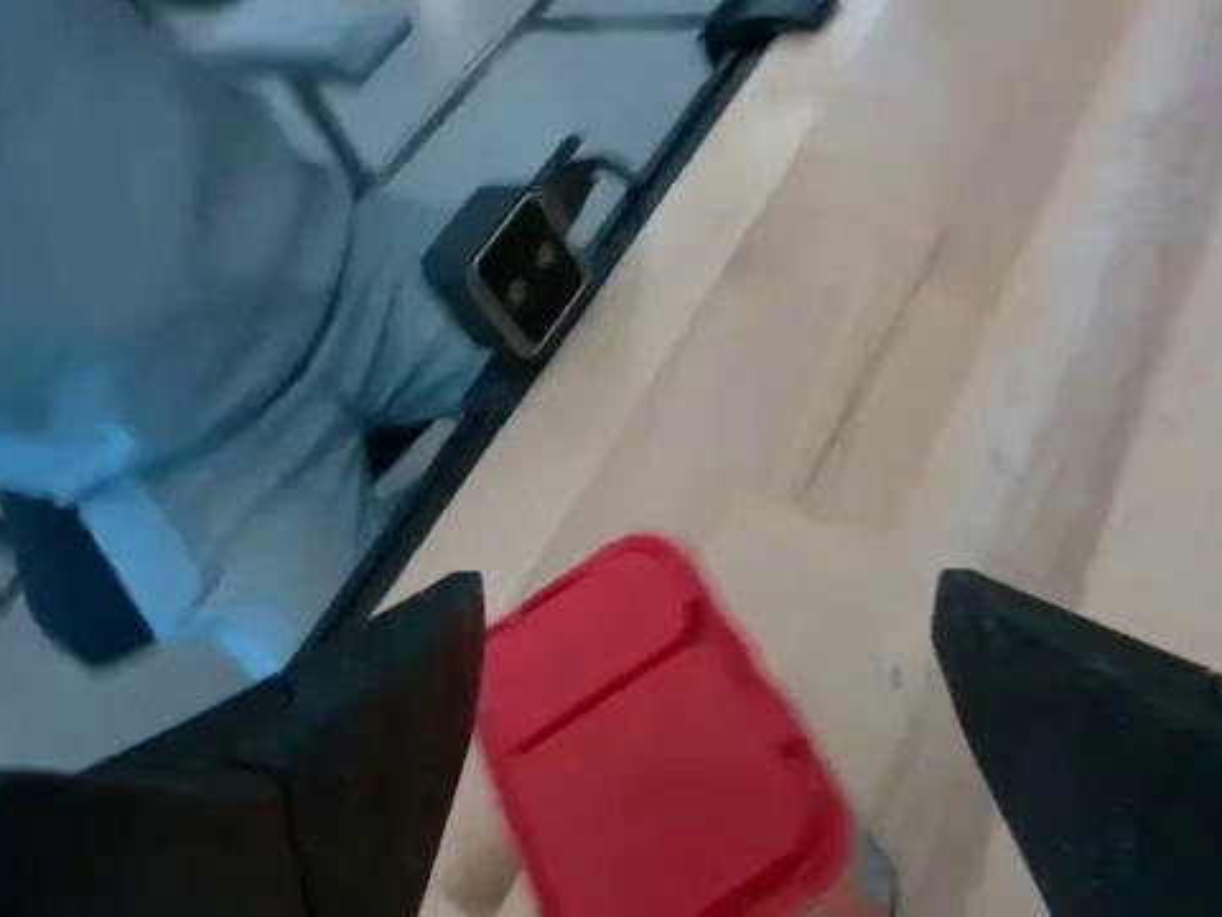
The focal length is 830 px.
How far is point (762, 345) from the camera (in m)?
0.27
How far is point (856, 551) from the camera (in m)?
0.22
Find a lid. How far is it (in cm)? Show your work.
Position in the image: (665, 788)
Endpoints: (515, 834), (771, 686)
Span in pixels = sqrt((771 - 515)^2 + (834 - 686)^2) = 296 px
Real span ≈ 4.5 cm
Depth = focal length * real span / span in pixels = 830 * 4.5 / 296 = 12.6 cm
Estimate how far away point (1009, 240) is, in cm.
25.6
